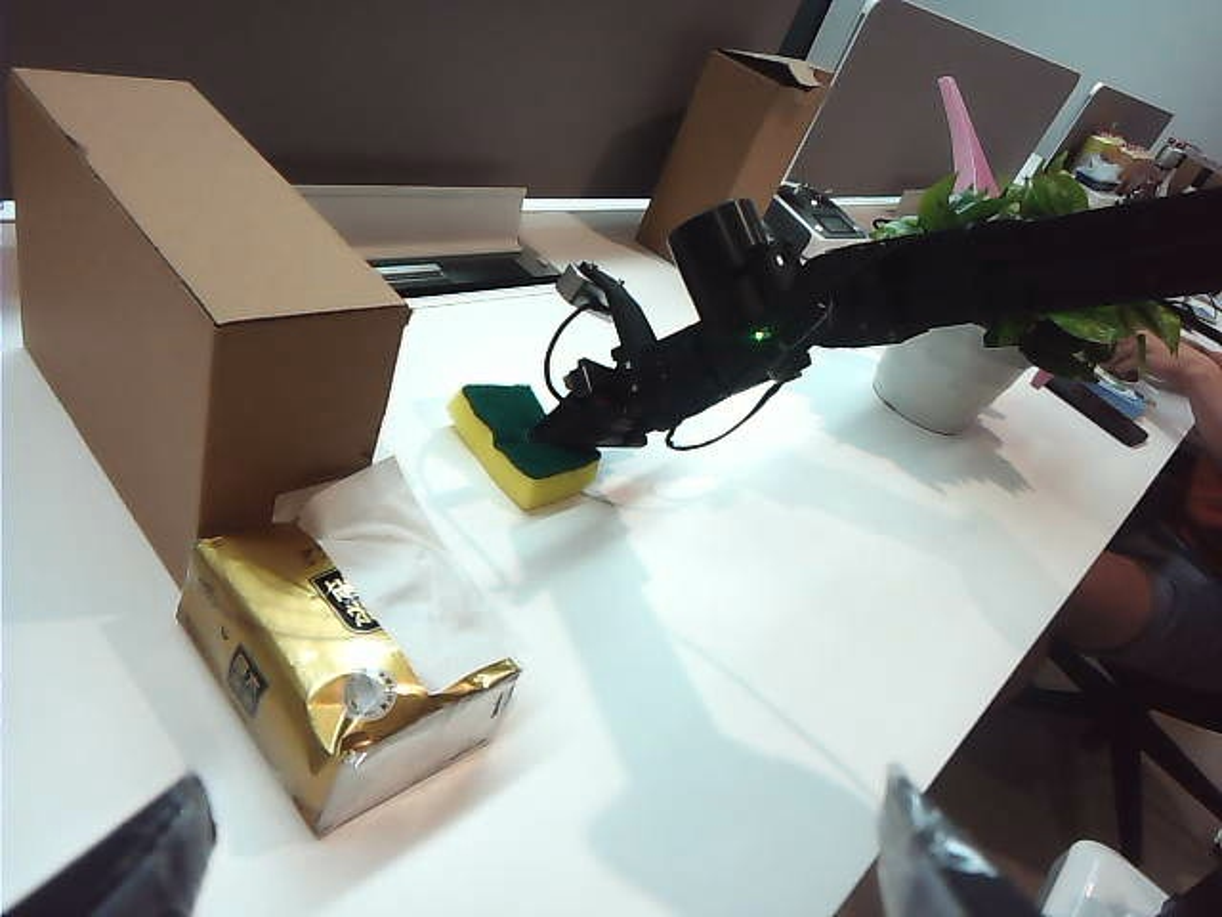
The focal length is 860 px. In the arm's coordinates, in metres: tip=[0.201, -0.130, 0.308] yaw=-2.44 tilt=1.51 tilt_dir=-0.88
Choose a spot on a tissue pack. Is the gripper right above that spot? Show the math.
Tissue pack: at (329, 696)
Going straight down, the gripper lands: below the picture
Error right in the picture ≈ -0.056 m
Error up in the picture ≈ 0.196 m
Picture right, in the arm's axes = (cos(yaw), sin(yaw)) = (cos(-2.44), sin(-2.44)) = (-0.764, -0.645)
Picture up, in the arm's axes = (-sin(yaw), cos(yaw)) = (0.645, -0.764)
Move = error right * picture right + error up * picture up = -0.056 * (-0.764, -0.645) + 0.196 * (0.645, -0.764) = (0.169, -0.114) m
New position = tip + move = (0.201, -0.130) + (0.169, -0.114) = (0.370, -0.244) m
Length of the move = sqrt(0.169^2 + (-0.114)^2) = 0.204 m
Lined up (within 0.02 m)? 0.204 >= 0.02, so no
